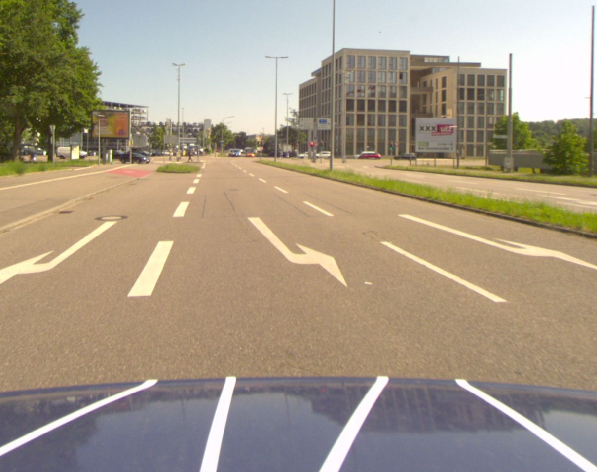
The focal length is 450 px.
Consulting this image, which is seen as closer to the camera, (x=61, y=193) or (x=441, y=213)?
(x=441, y=213)

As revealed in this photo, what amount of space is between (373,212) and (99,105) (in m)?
43.3

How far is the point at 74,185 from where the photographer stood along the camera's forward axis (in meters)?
19.0

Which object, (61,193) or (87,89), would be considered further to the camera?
(87,89)

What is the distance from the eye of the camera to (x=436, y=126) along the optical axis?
57.6 meters

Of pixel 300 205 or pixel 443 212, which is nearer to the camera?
pixel 443 212

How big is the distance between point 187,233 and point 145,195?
8370 mm

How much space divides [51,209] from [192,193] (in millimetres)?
6105

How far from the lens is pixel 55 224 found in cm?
1009

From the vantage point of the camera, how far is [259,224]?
10.2 metres

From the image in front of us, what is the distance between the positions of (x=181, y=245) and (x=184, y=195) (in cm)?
896

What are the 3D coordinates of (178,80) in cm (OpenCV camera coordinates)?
(-1744, -2240, 6074)

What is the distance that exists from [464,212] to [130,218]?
27.5 feet

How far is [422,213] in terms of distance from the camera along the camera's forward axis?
12216 millimetres

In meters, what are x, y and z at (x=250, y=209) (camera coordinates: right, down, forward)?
(-1.42, -0.77, 12.66)

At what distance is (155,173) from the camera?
32077 mm

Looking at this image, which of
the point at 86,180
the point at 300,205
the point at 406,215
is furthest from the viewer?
the point at 86,180

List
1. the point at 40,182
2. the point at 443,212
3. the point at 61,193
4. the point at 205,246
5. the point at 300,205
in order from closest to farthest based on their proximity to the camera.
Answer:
the point at 205,246 < the point at 443,212 < the point at 300,205 < the point at 61,193 < the point at 40,182

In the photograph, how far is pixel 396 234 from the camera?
915cm

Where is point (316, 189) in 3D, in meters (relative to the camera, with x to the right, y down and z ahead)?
(0.63, -1.99, 18.91)

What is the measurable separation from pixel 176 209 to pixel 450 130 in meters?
51.9

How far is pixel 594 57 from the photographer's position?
30997mm

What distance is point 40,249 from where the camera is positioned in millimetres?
7592
